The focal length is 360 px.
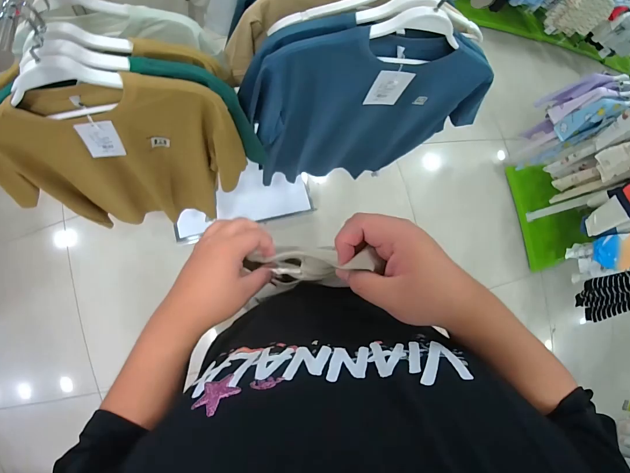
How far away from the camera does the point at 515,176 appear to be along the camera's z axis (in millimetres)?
1818

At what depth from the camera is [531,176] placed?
5.708 ft

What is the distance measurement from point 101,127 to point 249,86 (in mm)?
261

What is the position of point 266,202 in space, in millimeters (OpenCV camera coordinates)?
(-211, -151, 1560)

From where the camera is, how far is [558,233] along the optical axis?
189.3cm

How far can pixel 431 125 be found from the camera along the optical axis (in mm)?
847

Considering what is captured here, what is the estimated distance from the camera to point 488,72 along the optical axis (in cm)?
61.4

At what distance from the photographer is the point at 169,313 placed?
1.108ft

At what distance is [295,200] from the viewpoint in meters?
1.60

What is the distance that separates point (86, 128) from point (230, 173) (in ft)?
1.00

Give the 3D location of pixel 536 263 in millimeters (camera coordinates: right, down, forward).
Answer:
(1342, 116, 1864)

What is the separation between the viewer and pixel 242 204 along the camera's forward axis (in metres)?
1.53

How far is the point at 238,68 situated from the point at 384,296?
2.031 feet

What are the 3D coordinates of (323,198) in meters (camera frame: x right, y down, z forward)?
(0.039, -0.181, 1.687)

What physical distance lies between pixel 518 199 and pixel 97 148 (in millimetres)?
2127

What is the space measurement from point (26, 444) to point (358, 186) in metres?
2.17

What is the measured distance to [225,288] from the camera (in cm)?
35.9
